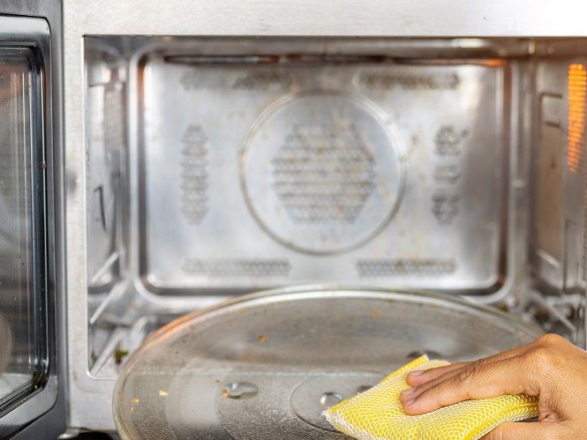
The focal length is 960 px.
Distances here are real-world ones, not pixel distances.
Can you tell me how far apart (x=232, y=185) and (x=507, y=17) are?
385 millimetres

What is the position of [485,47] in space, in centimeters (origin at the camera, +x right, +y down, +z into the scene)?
(20, -18, 101)

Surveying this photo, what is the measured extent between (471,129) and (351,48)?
0.16 meters

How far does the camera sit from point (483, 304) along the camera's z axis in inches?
38.8

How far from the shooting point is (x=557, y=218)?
0.96 m

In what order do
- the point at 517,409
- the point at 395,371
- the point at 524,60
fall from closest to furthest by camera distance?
the point at 517,409
the point at 395,371
the point at 524,60

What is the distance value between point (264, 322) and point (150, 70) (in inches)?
12.4

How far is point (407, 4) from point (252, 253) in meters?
0.38

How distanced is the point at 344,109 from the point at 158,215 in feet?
0.77

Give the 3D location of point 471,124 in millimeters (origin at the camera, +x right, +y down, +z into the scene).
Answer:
(197, -105, 1055)

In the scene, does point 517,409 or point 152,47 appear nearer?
point 517,409

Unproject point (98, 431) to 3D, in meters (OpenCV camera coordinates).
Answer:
(-0.17, 0.19, 0.85)

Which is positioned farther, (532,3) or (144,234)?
(144,234)

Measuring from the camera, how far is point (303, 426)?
75 cm

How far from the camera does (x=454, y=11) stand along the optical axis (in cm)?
79

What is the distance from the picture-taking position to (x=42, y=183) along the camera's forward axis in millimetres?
787

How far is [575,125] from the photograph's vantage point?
880 mm

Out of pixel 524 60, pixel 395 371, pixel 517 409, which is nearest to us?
pixel 517 409

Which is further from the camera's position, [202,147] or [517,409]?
[202,147]

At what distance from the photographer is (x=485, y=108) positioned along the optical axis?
1.05 m

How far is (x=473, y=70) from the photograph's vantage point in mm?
1044

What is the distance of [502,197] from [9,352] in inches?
22.4

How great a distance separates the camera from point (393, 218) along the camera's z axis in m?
1.06
